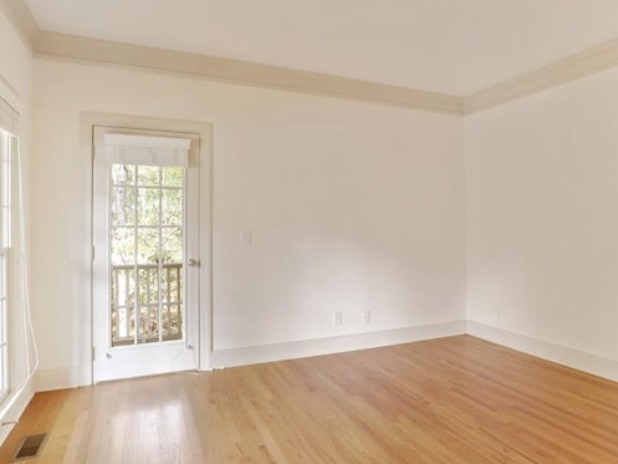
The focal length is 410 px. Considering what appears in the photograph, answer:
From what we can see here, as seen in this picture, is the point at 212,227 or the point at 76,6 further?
the point at 212,227

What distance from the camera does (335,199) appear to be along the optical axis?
4331mm

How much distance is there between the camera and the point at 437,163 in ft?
16.0

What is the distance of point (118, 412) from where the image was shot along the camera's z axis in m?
3.00

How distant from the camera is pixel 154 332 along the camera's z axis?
3.74 m

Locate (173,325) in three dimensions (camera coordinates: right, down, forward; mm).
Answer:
(-1223, 847, 3800)

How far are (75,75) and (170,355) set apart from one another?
8.18 ft

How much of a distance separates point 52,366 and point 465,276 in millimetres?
4318

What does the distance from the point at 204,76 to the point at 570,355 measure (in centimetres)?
425

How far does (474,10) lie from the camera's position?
2.93 m

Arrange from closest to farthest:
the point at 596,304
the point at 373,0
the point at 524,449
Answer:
the point at 524,449, the point at 373,0, the point at 596,304

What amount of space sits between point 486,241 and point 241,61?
329 centimetres

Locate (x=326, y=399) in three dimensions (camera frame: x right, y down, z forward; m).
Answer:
(0.14, 1.28, 3.13)

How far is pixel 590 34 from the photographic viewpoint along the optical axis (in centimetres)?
325

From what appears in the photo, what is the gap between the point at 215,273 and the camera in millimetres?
3858

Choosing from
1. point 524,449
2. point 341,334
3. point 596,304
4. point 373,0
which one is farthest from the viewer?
point 341,334

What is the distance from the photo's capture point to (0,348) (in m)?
2.86

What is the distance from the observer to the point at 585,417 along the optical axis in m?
2.73

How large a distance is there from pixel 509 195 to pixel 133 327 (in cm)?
397

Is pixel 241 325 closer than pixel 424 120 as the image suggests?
Yes

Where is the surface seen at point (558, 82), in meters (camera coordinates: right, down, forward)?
(2.38, -1.42, 3.84)

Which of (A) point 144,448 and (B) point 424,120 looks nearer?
(A) point 144,448

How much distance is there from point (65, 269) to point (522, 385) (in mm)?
3878
